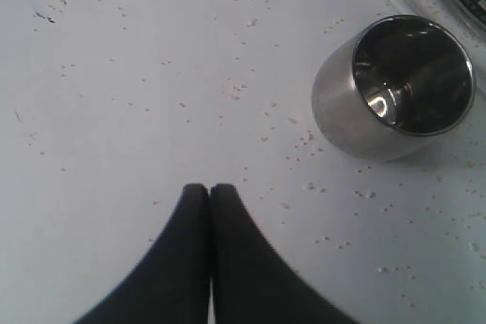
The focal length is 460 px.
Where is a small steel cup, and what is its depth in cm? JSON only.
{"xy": [395, 87], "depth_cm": 29.7}
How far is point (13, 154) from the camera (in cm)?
28.2
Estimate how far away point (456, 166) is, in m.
0.305
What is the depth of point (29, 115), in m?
0.291
